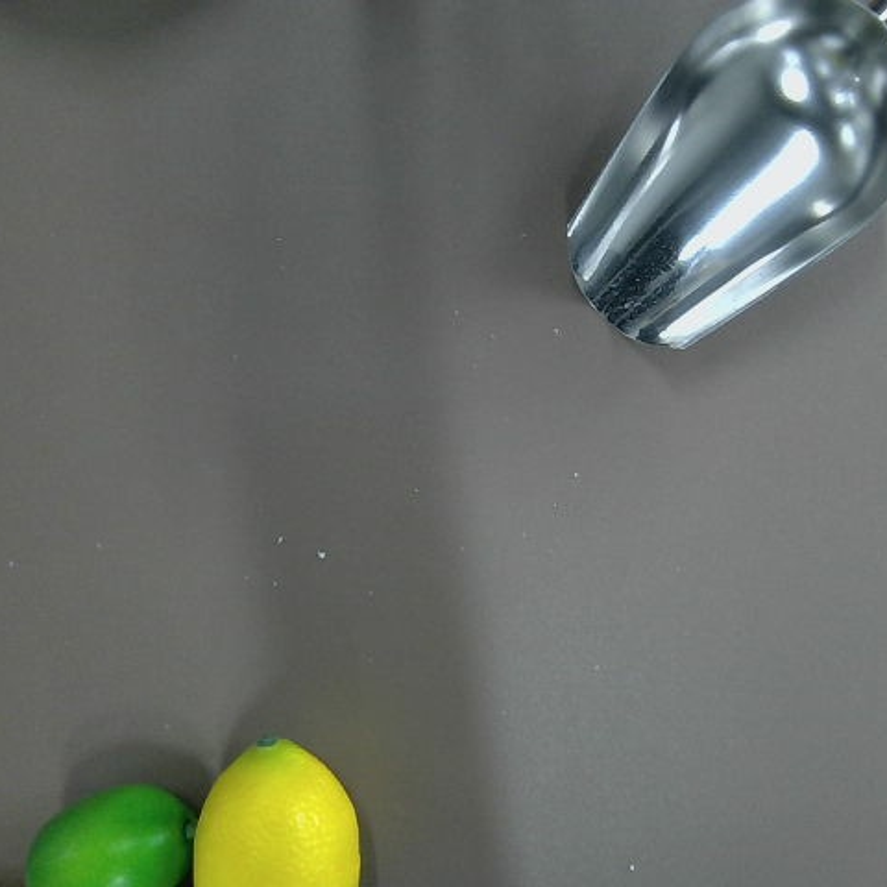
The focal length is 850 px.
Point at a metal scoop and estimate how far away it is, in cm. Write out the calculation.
Position in the image: (756, 176)
Opposite edges: (671, 70), (852, 236)
Size in the image = √((852 − 671)² + (236 − 70)²) = 246 px
True size ≈ 9.5 cm
Distance from the camera = focal length × true size ÷ size in the image = 850 × 9.5 ÷ 246 = 32.8 cm
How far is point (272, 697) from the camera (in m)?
0.384
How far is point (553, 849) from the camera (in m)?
0.387
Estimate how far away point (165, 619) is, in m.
0.383
